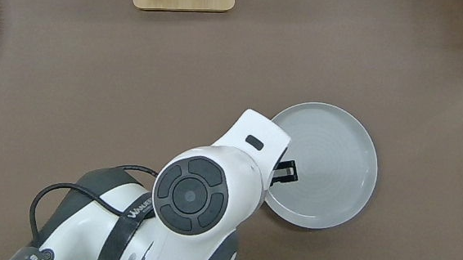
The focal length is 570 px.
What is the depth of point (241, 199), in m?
0.531
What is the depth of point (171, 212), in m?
0.505
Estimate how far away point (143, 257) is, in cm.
54.1
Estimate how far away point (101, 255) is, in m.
0.556
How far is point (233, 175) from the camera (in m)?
0.524
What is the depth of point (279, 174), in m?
0.737
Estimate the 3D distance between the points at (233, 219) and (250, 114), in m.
0.162
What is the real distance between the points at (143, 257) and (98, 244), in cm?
4.7
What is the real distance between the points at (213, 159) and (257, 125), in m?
0.139
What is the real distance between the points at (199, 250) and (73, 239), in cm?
12.4
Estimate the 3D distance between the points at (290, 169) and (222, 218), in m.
0.253
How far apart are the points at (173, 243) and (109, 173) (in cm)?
11.9
